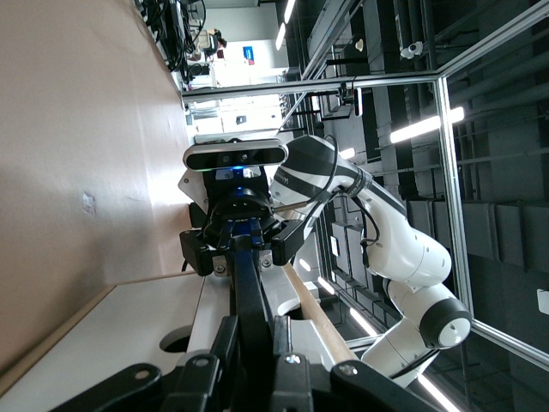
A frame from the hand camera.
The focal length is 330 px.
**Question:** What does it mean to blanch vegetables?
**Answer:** Boil them briefly, then cool them in ice water

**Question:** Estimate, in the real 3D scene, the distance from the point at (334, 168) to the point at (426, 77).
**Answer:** About 1304 mm.

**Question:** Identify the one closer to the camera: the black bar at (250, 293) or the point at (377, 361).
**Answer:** The black bar at (250, 293).

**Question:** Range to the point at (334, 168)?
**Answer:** About 483 mm.

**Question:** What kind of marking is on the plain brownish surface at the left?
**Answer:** A small pale scuff or smudge

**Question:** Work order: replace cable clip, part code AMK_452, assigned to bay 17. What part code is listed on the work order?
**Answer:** AMK_452

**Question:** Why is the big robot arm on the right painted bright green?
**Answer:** The robot arm isn't green; it is white with dark grey or black sections.

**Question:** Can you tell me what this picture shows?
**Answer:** A tilted view from a black gripper shows a white robot arm with a camera mounted on it, inside a metal frame in an industrial-looking room with bright strip lights.

